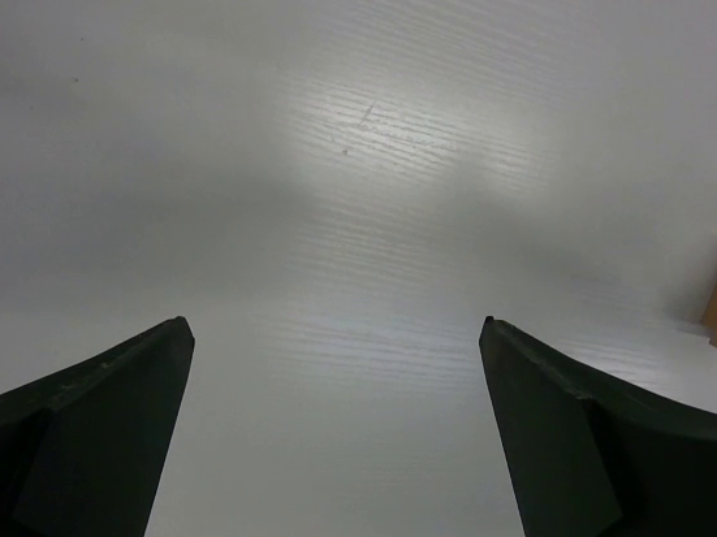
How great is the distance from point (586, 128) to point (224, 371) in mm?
232

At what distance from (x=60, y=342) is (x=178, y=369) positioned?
13.9 centimetres

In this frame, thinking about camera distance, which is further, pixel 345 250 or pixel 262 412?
pixel 262 412

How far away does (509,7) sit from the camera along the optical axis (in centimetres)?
24.0

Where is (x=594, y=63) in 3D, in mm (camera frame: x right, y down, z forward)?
(121, -106, 261)

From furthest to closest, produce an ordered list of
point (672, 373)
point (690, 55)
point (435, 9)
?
point (672, 373) → point (690, 55) → point (435, 9)

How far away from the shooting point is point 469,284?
0.29 m

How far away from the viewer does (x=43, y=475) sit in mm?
78

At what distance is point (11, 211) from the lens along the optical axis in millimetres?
215

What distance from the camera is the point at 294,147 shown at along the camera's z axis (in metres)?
0.24

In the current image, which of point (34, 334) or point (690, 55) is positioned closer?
point (34, 334)

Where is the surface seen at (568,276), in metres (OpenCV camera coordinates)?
(0.125, 0.005, 0.303)

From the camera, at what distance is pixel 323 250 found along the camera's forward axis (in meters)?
0.26

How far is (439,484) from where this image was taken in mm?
334

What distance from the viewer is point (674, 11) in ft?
0.86

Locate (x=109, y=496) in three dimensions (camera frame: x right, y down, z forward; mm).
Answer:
(-49, 45, 99)

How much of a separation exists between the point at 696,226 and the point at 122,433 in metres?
0.34

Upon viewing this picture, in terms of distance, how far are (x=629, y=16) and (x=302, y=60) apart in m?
0.17

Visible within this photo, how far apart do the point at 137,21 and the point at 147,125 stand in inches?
1.61

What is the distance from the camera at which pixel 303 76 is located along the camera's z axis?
0.23m

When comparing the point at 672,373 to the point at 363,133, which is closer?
the point at 363,133

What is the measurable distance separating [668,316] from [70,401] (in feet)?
1.17

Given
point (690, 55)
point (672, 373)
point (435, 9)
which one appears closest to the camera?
point (435, 9)
